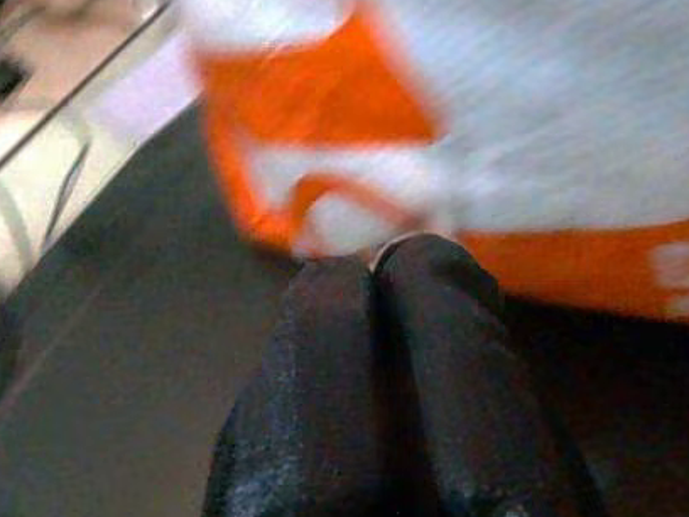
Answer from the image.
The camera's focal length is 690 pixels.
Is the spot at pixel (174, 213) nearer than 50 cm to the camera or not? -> Yes
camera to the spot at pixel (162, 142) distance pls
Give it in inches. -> 12.1
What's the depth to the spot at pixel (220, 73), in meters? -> 0.180
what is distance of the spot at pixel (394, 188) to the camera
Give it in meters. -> 0.178
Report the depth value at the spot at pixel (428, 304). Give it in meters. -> 0.076
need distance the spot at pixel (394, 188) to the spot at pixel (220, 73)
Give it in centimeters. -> 5.7
